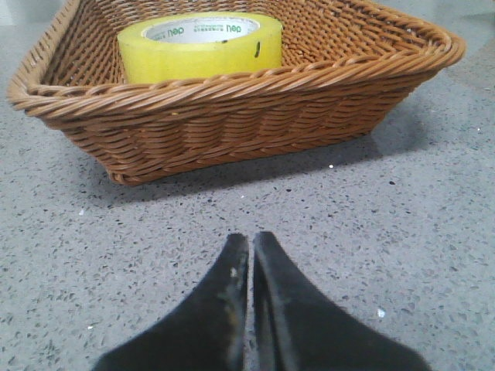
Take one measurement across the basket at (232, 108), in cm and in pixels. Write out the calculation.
True size ≈ 20.8 cm
Edges: (8, 92), (409, 92)
Apparent size = 409 - 8 = 401 px
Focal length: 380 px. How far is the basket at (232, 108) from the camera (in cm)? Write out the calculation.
Depth = focal length × true size / apparent size = 380 × 20.8 / 401 = 19.7 cm
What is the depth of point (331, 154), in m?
0.244
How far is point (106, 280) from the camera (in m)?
0.167
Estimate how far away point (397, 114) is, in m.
0.286
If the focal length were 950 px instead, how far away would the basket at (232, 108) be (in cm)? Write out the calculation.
Depth = focal length × true size / apparent size = 950 × 20.8 / 401 = 49.3 cm
